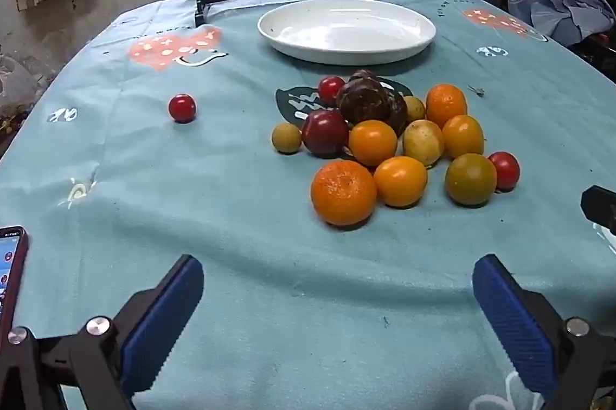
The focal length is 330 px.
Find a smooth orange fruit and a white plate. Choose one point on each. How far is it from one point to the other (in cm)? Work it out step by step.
Smooth orange fruit: pixel (344, 188), depth ≈ 21.3 cm
White plate: pixel (332, 31), depth ≈ 48.8 cm
Difference in the image plane ≈ 21.8 cm
Depth difference = 48.8 - 21.3 = 27.5 cm
Distance = √(difference in the image plane² + depth difference²) = √(21.8² + 27.5²) = 35.1 cm
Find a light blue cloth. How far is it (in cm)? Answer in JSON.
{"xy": [338, 376], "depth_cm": 14.3}
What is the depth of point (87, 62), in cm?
42.2
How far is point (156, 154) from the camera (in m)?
0.280
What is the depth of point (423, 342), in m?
0.155
